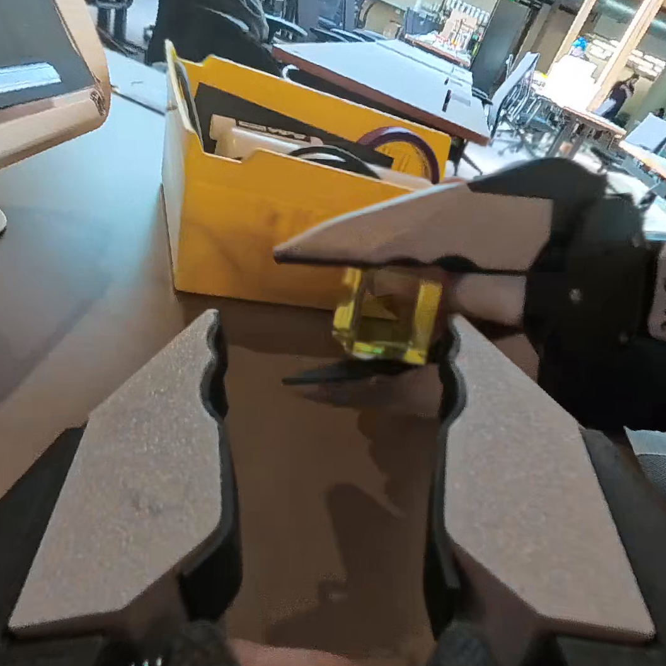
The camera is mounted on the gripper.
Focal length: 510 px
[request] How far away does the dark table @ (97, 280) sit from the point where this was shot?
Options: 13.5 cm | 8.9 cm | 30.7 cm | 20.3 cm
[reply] 30.7 cm
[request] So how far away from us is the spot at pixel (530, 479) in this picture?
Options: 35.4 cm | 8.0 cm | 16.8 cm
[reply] 8.0 cm
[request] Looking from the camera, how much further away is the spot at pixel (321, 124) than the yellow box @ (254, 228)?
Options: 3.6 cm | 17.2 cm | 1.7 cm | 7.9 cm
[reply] 17.2 cm
